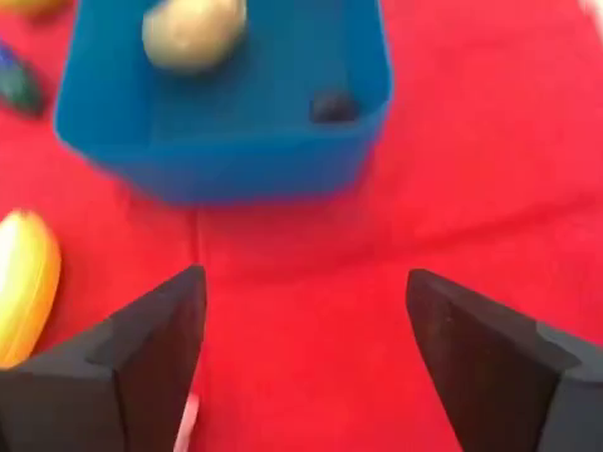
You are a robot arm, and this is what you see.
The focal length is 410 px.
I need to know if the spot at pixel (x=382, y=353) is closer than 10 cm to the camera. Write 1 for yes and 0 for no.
0
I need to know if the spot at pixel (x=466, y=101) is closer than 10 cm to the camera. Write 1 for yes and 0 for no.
0
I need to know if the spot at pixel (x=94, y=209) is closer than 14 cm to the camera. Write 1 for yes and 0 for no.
0
